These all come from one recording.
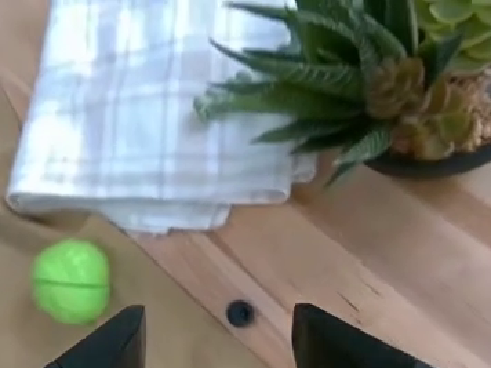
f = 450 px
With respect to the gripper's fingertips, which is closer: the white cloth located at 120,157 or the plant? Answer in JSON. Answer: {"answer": "plant"}
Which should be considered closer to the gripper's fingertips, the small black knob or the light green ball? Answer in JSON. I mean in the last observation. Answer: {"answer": "small black knob"}
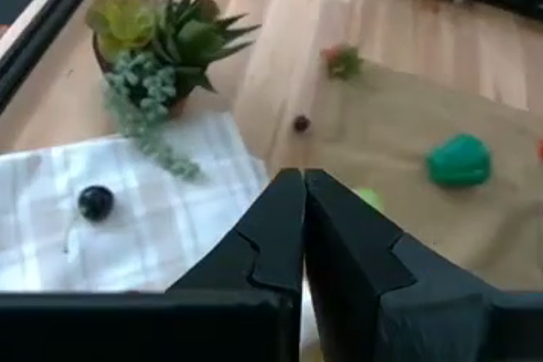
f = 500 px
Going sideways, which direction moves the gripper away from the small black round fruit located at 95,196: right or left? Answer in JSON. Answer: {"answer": "right"}
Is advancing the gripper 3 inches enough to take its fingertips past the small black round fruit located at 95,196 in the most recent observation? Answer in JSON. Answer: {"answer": false}
